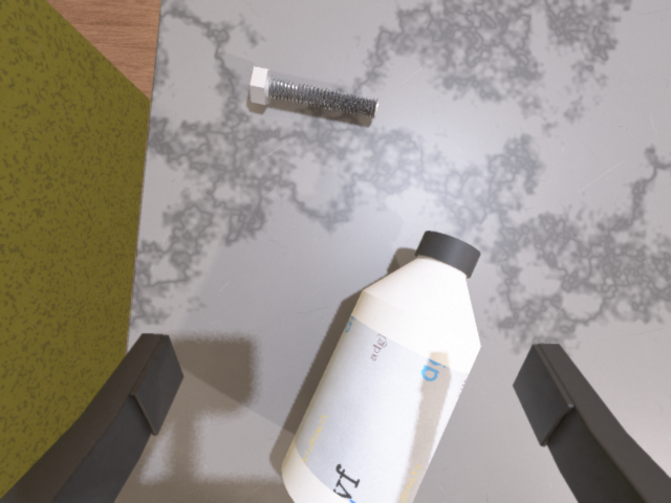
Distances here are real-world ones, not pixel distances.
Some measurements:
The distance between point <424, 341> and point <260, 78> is 164 mm.
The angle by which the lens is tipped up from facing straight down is 3 deg.
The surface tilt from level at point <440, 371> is 17 deg.
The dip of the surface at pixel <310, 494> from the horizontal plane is 36 deg.
